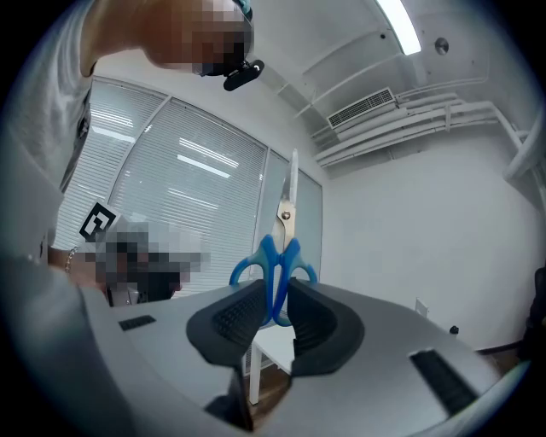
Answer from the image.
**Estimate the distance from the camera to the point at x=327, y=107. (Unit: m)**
Roughly 1.50 m from the viewpoint.

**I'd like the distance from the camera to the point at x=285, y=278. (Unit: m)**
The camera is 0.10 m from the point at x=285, y=278.

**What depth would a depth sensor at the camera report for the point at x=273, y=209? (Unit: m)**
Its depth is about 1.26 m.

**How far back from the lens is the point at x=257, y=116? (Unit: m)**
1.26 m.

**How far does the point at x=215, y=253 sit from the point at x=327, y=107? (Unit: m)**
I'd say 2.35 m.

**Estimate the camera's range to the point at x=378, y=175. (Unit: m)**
That's 1.50 m.

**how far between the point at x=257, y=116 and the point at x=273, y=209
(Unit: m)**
I get 1.10 m.

